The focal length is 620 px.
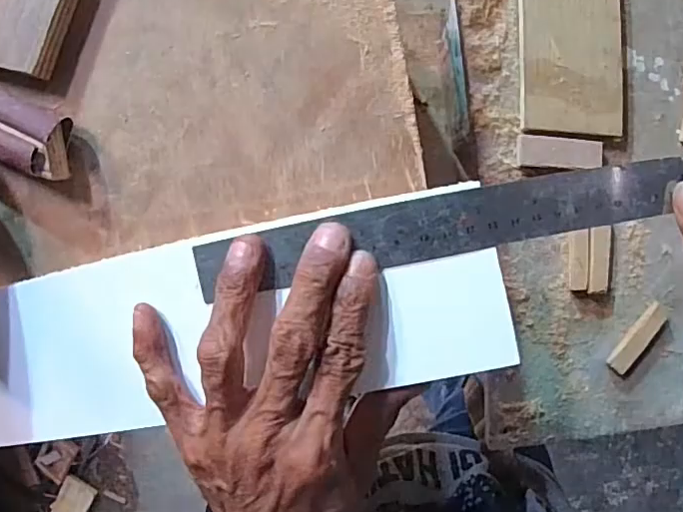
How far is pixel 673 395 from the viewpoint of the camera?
358 millimetres

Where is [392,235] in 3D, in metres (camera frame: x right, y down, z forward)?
(0.022, -0.009, 0.259)

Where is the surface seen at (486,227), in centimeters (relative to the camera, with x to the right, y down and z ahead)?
(6.1, -1.3, 25.5)

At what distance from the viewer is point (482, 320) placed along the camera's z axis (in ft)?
0.851

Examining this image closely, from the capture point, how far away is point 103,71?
10.81 inches

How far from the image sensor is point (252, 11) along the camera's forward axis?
268 mm

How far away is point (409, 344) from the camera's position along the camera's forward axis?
263 mm

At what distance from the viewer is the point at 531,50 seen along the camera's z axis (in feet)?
1.055

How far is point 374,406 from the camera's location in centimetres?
27.1

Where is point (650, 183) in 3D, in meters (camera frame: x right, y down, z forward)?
(0.139, -0.035, 0.253)

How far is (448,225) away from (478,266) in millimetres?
22

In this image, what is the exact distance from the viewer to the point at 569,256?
0.345 m

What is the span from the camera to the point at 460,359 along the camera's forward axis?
0.863ft
